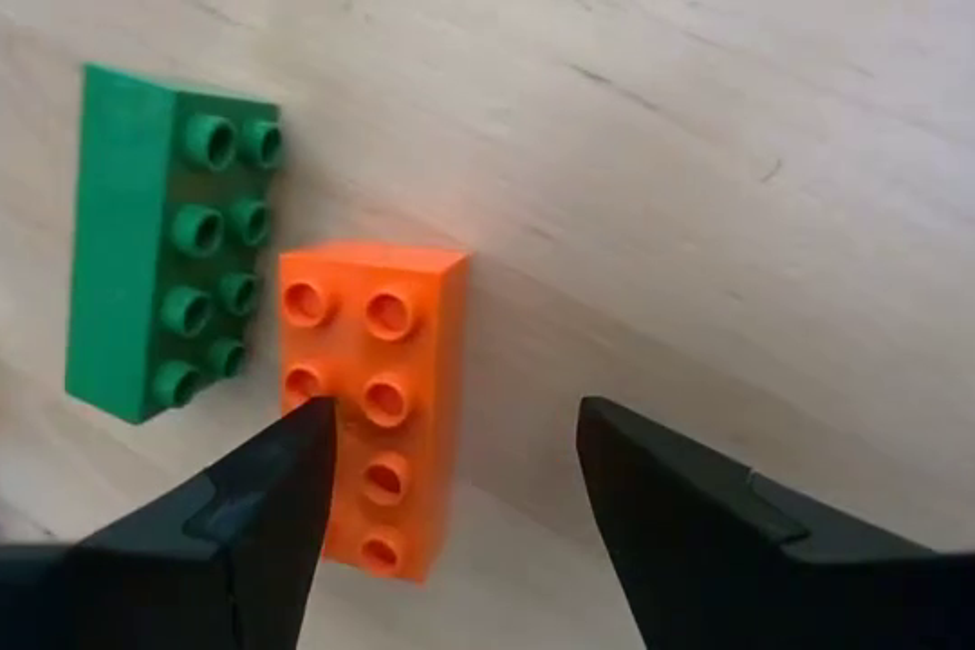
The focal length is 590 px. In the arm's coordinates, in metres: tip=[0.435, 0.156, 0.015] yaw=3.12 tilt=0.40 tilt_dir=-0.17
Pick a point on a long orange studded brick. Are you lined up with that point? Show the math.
Long orange studded brick: pixel (374, 407)
Spot straight below the gripper: (487, 396)
Error right in the image ≈ -0.014 m
Error up in the image ≈ 0.006 m
Image right, in the arm's axes = (cos(yaw), sin(yaw)) = (cos(3.12), sin(3.12)) = (-1.000, 0.022)
Image up, in the arm's axes = (-sin(yaw), cos(yaw)) = (-0.022, -1.000)
Move = error right * image right + error up * image up = -0.014 * (-1.000, 0.022) + 0.006 * (-0.022, -1.000) = (0.014, -0.006) m
New position = tip + move = (0.435, 0.156) + (0.014, -0.006) = (0.449, 0.150) m
Length of the move = sqrt(0.014^2 + (-0.006)^2) = 0.015 m
Lined up (within 0.02 m)? 0.015 < 0.02, so yes
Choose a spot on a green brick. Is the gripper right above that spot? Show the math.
Green brick: pixel (172, 244)
Spot straight below the gripper: (487, 396)
Error right in the image ≈ -0.051 m
Error up in the image ≈ 0.033 m
Image right, in the arm's axes = (cos(yaw), sin(yaw)) = (cos(3.12), sin(3.12)) = (-1.000, 0.022)
Image up, in the arm's axes = (-sin(yaw), cos(yaw)) = (-0.022, -1.000)
Move = error right * image right + error up * image up = -0.051 * (-1.000, 0.022) + 0.033 * (-0.022, -1.000) = (0.050, -0.034) m
New position = tip + move = (0.435, 0.156) + (0.050, -0.034) = (0.485, 0.122) m
Length of the move = sqrt(0.050^2 + (-0.034)^2) = 0.060 m
Lined up (within 0.02 m)? 0.060 >= 0.02, so no
